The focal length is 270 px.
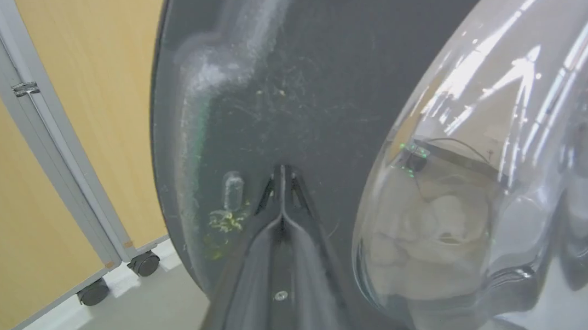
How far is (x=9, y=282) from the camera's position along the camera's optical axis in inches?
15.34

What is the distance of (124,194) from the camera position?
440mm

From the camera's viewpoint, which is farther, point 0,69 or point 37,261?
point 37,261

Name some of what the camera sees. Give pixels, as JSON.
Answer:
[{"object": "washing machine door", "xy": [318, 78]}]

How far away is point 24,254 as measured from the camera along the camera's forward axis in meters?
0.380

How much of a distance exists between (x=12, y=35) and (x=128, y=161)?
0.686 ft

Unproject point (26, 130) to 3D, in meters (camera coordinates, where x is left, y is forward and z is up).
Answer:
(0.343, 0.319, 0.044)

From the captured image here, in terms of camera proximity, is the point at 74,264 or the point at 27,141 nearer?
the point at 27,141

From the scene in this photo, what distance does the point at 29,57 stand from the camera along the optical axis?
0.286 meters

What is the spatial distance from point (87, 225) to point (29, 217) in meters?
0.081

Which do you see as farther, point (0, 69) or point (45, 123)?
point (45, 123)

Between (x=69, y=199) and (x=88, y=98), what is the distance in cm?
16.5

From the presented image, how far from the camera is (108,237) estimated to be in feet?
1.534

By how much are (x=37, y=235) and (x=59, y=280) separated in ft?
0.358

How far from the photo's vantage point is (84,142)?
36.6 centimetres

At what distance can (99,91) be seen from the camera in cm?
34.6

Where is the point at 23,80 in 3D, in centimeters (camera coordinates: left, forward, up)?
(32.3, 29.3, 10.1)

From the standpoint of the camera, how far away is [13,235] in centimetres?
35.9
